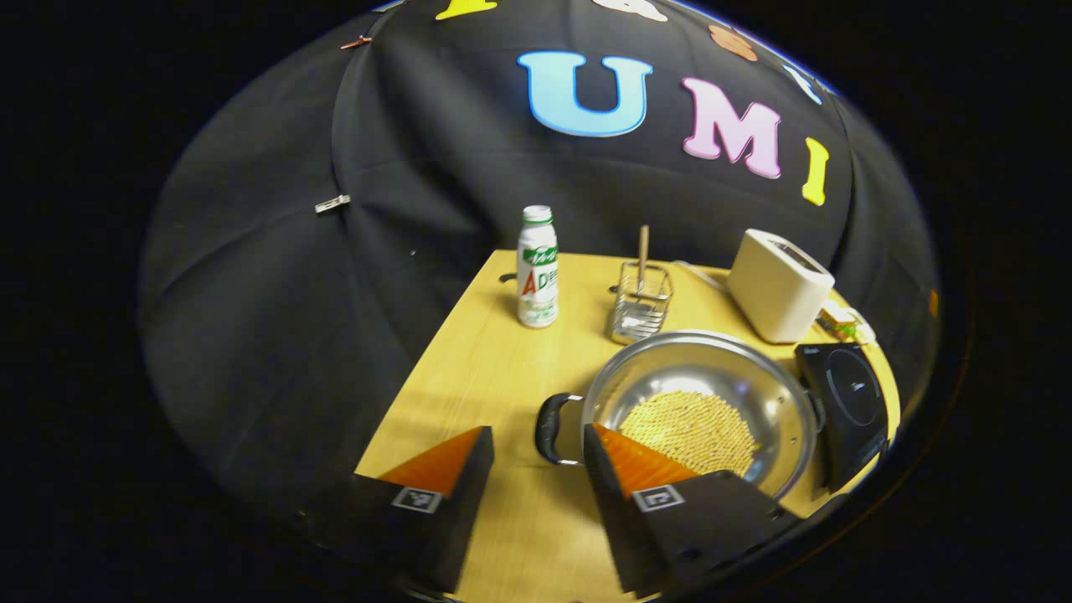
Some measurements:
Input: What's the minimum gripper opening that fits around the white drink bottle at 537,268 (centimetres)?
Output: Best guess: 5.3 centimetres.
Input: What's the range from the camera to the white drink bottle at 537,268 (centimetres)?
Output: Roughly 34.1 centimetres.
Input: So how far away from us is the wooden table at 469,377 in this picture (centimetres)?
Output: Roughly 31.4 centimetres.
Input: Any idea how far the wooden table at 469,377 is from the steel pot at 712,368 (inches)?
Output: Approximately 11.8 inches.
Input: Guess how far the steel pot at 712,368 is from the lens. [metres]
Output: Around 0.277 metres.
